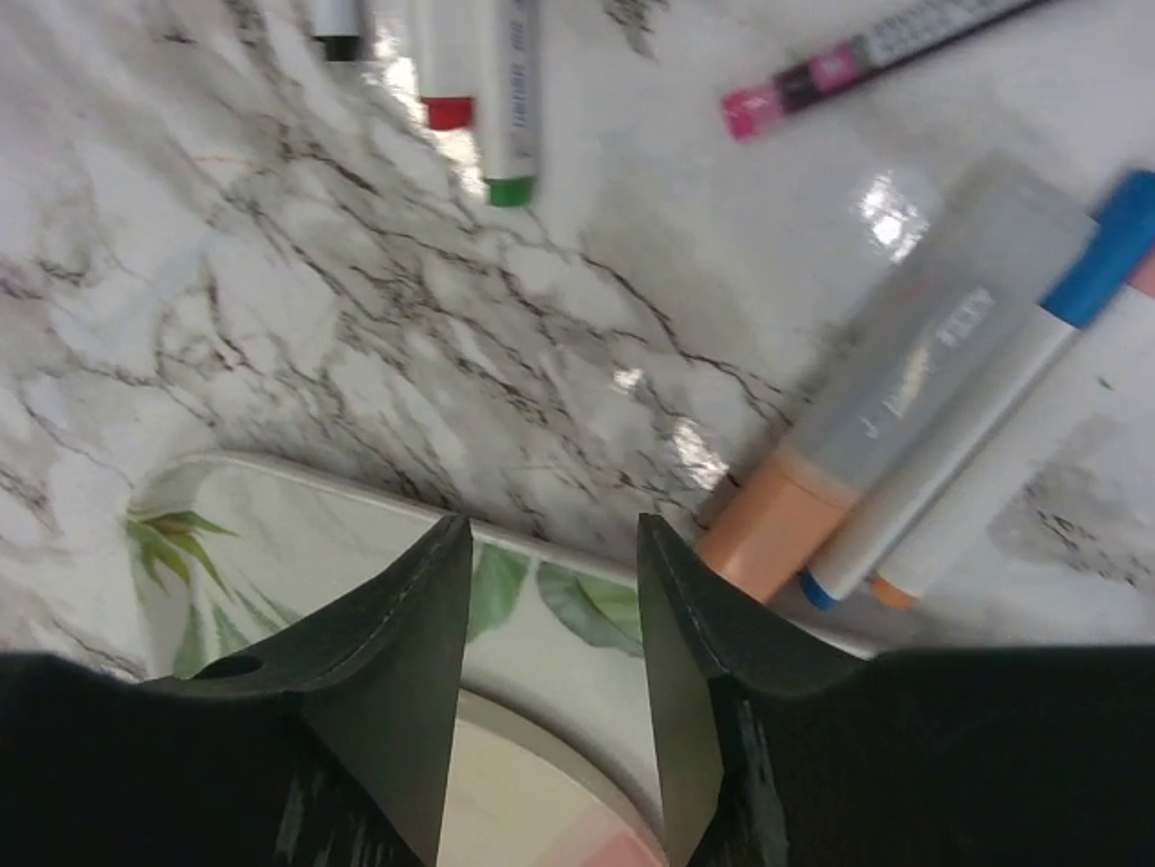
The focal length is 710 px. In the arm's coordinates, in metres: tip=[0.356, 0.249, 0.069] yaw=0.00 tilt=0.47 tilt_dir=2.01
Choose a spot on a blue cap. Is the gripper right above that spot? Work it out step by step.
Blue cap: pixel (1125, 235)
Spot straight below the gripper: (598, 430)
Offset right in the image ≈ 0.108 m
Offset up in the image ≈ 0.057 m
Image right, in the arm's axes = (cos(yaw), sin(yaw)) = (cos(0.00), sin(0.00)) = (1.000, 0.000)
Image up, in the arm's axes = (-sin(yaw), cos(yaw)) = (0.000, 1.000)
Move = offset right * image right + offset up * image up = 0.108 * (1.000, 0.000) + 0.057 * (0.000, 1.000) = (0.108, 0.057) m
Target = tip + move = (0.356, 0.249) + (0.108, 0.057) = (0.464, 0.306) m
Distance to move = sqrt(0.108^2 + 0.057^2) = 0.122 m
Lined up (within 0.02 m)? 0.122 >= 0.02, so no
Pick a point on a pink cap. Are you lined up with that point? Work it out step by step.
Pink cap: pixel (751, 109)
Spot straight below the gripper: (598, 430)
Offset right in the image ≈ 0.034 m
Offset up in the image ≈ 0.080 m
Image right, in the arm's axes = (cos(yaw), sin(yaw)) = (cos(0.00), sin(0.00)) = (1.000, 0.000)
Image up, in the arm's axes = (-sin(yaw), cos(yaw)) = (0.000, 1.000)
Move = offset right * image right + offset up * image up = 0.034 * (1.000, 0.000) + 0.080 * (0.000, 1.000) = (0.034, 0.080) m
Target = tip + move = (0.356, 0.249) + (0.034, 0.080) = (0.390, 0.329) m
Distance to move = sqrt(0.034^2 + 0.080^2) = 0.087 m
Lined up (within 0.02 m)? 0.087 >= 0.02, so no
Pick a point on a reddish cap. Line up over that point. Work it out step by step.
Reddish cap: pixel (446, 112)
Spot straight below the gripper: (598, 430)
Offset right in the image ≈ -0.032 m
Offset up in the image ≈ 0.079 m
Image right, in the arm's axes = (cos(yaw), sin(yaw)) = (cos(0.00), sin(0.00)) = (1.000, 0.000)
Image up, in the arm's axes = (-sin(yaw), cos(yaw)) = (0.000, 1.000)
Move = offset right * image right + offset up * image up = -0.032 * (1.000, 0.000) + 0.079 * (0.000, 1.000) = (-0.032, 0.079) m
Target = tip + move = (0.356, 0.249) + (-0.032, 0.079) = (0.324, 0.328) m
Distance to move = sqrt((-0.032)^2 + 0.079^2) = 0.085 m
Lined up already (within 0.02 m)? 0.085 >= 0.02, so no
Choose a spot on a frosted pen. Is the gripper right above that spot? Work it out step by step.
Frosted pen: pixel (971, 280)
Spot straight below the gripper: (598, 430)
Offset right in the image ≈ 0.083 m
Offset up in the image ≈ 0.047 m
Image right, in the arm's axes = (cos(yaw), sin(yaw)) = (cos(0.00), sin(0.00)) = (1.000, 0.000)
Image up, in the arm's axes = (-sin(yaw), cos(yaw)) = (0.000, 1.000)
Move = offset right * image right + offset up * image up = 0.083 * (1.000, 0.000) + 0.047 * (0.000, 1.000) = (0.083, 0.047) m
Target = tip + move = (0.356, 0.249) + (0.083, 0.047) = (0.439, 0.296) m
Distance to move = sqrt(0.083^2 + 0.047^2) = 0.095 m
Lined up (within 0.02 m)? 0.095 >= 0.02, so no
